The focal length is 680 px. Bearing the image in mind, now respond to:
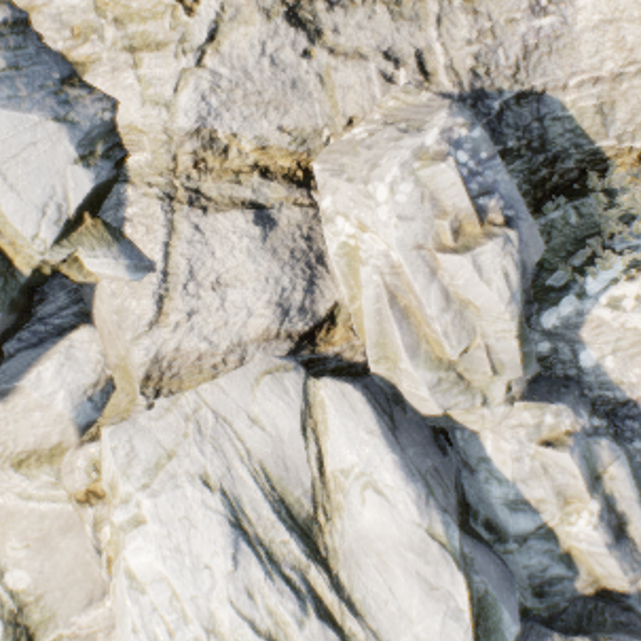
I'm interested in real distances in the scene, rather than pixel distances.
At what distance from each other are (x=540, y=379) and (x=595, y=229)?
235 centimetres

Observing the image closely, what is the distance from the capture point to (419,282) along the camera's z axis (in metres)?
8.48

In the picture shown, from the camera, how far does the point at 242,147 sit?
8.96 m

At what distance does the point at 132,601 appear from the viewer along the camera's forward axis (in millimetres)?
9227

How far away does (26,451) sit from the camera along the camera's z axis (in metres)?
9.61

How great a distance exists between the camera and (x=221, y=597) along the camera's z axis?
9.08 metres

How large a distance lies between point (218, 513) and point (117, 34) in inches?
255

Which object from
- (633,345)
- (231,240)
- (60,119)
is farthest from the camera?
(633,345)

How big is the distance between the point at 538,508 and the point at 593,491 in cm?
78

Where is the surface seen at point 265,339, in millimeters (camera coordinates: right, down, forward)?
(-796, 204, 9484)

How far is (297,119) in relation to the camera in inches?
352

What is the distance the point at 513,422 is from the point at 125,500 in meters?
5.38

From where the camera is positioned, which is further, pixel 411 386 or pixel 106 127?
pixel 411 386

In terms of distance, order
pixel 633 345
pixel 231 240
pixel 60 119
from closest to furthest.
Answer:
pixel 60 119 → pixel 231 240 → pixel 633 345

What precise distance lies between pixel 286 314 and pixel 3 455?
14.6 feet

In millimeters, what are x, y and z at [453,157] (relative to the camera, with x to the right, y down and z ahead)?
(1610, -2038, 8252)

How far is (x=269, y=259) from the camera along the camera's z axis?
9.29 m

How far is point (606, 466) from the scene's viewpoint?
33.3ft

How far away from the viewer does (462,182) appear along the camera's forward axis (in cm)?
805

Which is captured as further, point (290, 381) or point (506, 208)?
point (290, 381)

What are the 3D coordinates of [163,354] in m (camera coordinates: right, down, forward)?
(-2.15, 0.41, 9.22)

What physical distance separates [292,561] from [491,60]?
7299 mm

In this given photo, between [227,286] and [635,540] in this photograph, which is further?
[635,540]
